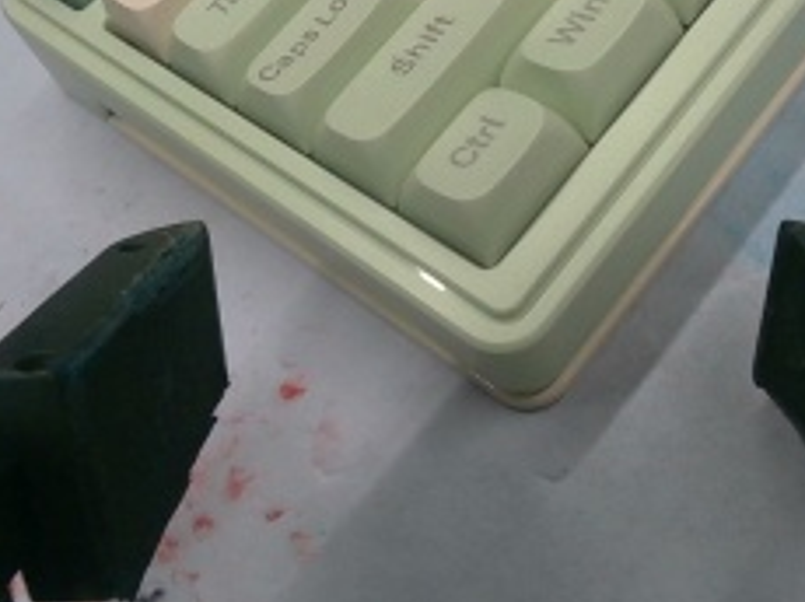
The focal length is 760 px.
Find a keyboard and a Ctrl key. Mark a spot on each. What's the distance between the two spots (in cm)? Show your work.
Keyboard: pixel (470, 85), depth ≈ 11.1 cm
Ctrl key: pixel (505, 152), depth ≈ 10.1 cm
Offset across the image ≈ 1.3 cm
Depth offset = 11.1 - 10.1 = 1.0 cm
Total distance = sqrt(offset across the image^2 + depth offset^2) = sqrt(1.3^2 + 1.0^2) = 1.6 cm
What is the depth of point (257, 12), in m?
0.125
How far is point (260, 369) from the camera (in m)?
0.133
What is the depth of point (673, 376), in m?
0.111
